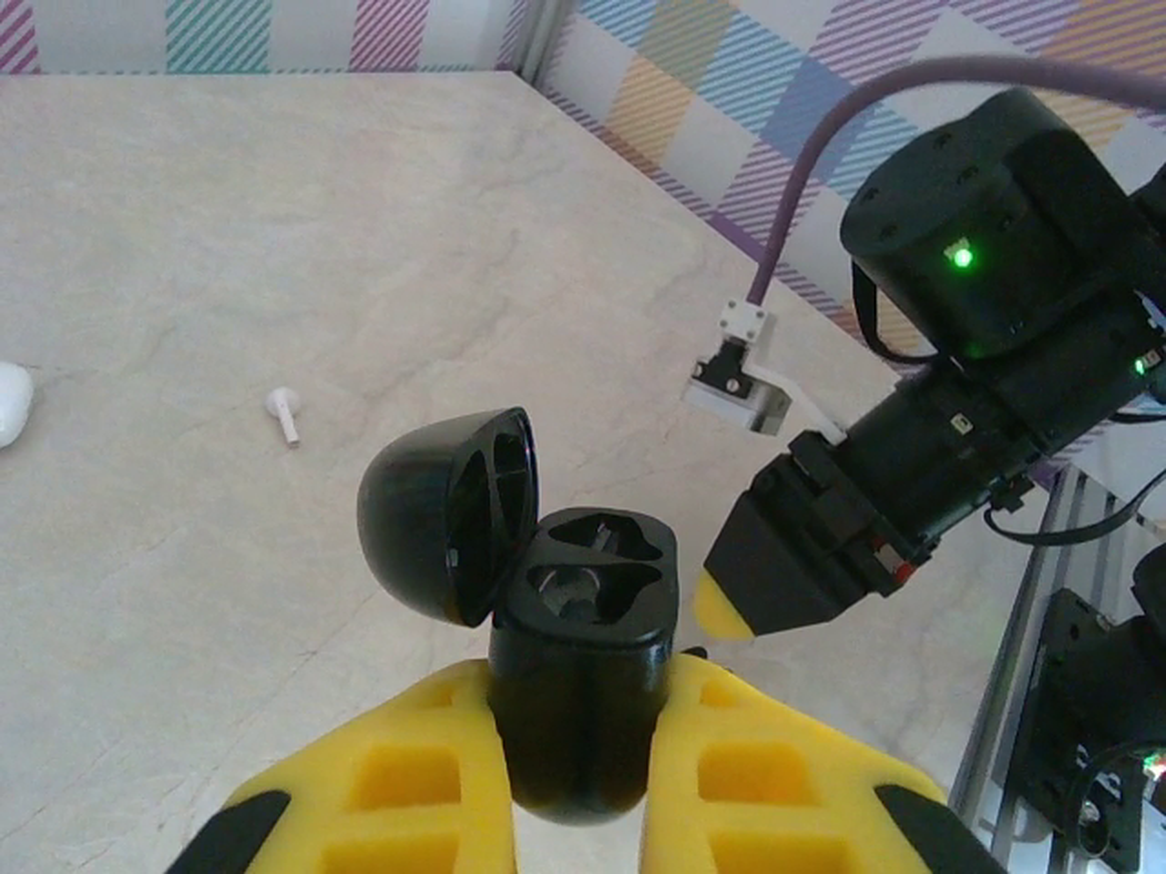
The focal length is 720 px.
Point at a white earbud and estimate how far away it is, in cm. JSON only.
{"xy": [285, 414], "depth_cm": 35.4}
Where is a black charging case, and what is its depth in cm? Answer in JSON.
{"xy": [580, 678], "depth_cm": 7.1}
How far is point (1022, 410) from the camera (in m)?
0.254
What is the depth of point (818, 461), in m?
0.268
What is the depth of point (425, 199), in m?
0.558
